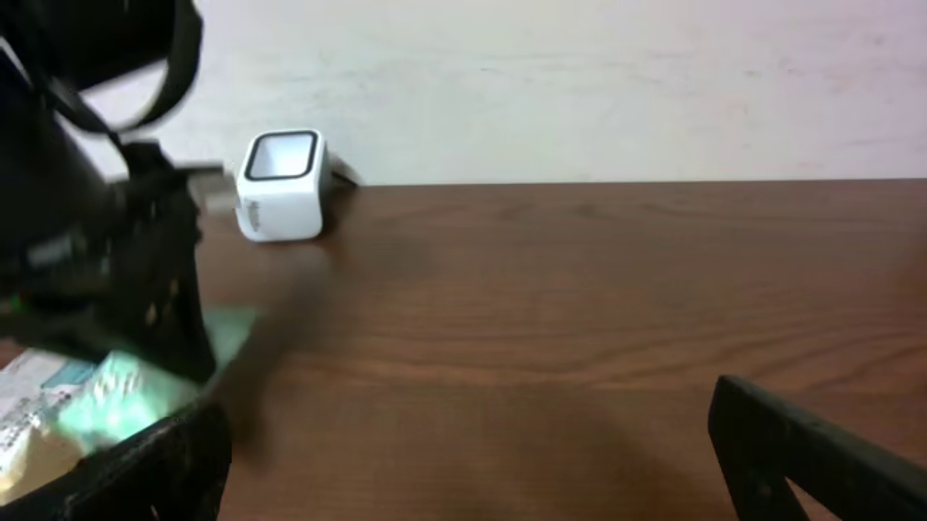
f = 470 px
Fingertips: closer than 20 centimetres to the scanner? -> no
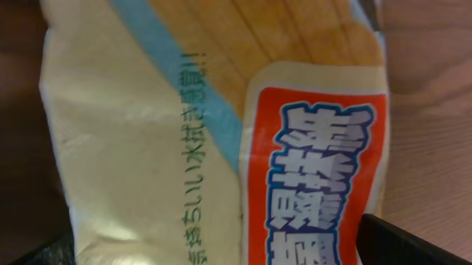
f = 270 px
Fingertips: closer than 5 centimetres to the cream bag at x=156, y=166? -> yes
